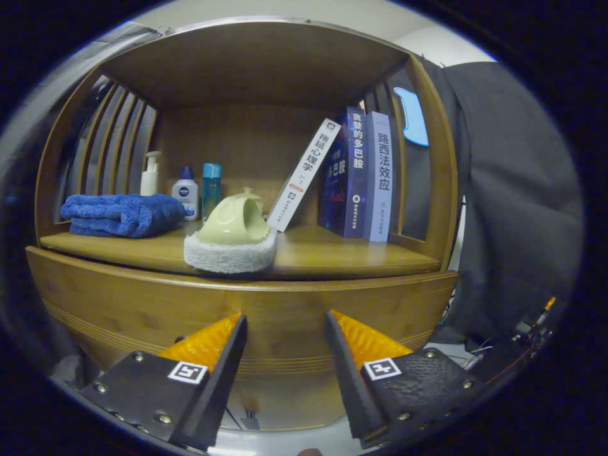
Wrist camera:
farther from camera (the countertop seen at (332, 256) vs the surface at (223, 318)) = the countertop seen at (332, 256)
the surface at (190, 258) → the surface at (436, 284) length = 8.7 inches
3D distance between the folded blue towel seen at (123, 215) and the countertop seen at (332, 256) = 10.0 inches
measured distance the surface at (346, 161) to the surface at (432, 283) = 10.1 inches
